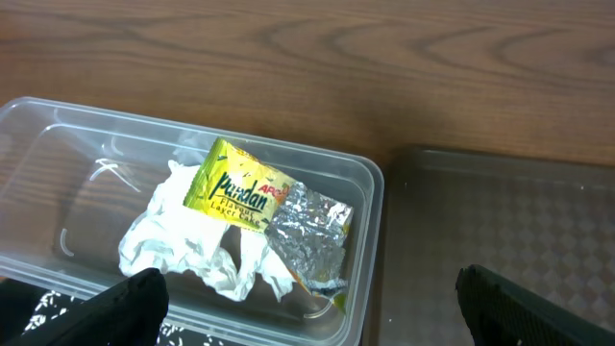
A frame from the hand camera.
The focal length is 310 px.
Could you estimate how far the small yellow-green snack packet is from the camera (millimeters)? Reply in plain English. Answer: In this image, the depth of the small yellow-green snack packet is roughly 241 mm.
How wide do my fingers need to spread to hold the small yellow-green snack packet (millimeters)? Reply in plain English. Answer: In reality, the small yellow-green snack packet is 64 mm wide.
